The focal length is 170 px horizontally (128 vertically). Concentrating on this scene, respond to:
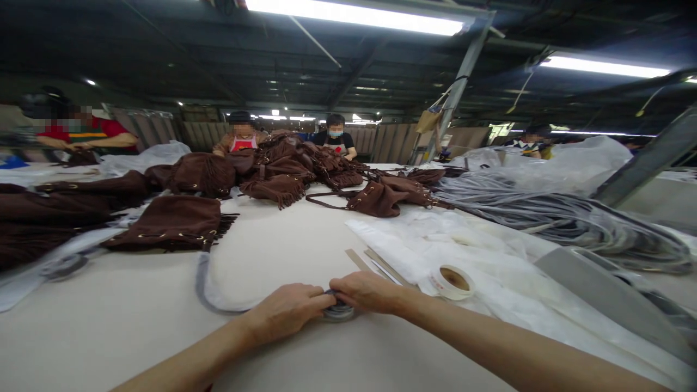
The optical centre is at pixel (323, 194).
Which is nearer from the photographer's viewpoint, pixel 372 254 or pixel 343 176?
pixel 372 254

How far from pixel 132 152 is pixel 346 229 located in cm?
225.1

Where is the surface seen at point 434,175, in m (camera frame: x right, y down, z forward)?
(0.660, -0.151, 1.023)

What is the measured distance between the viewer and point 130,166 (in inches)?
38.92

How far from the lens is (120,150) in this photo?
5.030ft

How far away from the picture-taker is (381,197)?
68.2cm

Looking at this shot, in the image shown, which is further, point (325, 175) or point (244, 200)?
point (325, 175)

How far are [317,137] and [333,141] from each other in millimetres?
178

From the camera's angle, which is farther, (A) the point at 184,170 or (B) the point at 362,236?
(A) the point at 184,170

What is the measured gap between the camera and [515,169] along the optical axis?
32.81 inches

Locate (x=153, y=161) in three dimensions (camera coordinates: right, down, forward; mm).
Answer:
(-1082, -277, 1086)

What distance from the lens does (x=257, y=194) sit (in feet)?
2.175

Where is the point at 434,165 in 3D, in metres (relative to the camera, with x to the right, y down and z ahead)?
(0.855, -0.293, 1.322)

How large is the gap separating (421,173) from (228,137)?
5.551 ft

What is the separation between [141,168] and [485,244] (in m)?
1.621

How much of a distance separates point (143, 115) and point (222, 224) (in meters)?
2.622

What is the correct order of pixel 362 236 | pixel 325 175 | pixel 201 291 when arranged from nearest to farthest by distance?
pixel 201 291, pixel 362 236, pixel 325 175

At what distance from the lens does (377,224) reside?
584 millimetres

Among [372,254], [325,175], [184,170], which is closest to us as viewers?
[372,254]

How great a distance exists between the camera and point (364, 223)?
58.5 centimetres

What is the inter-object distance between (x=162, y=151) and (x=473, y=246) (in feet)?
6.017

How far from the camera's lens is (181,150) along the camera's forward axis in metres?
1.299

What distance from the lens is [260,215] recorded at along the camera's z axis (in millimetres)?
645
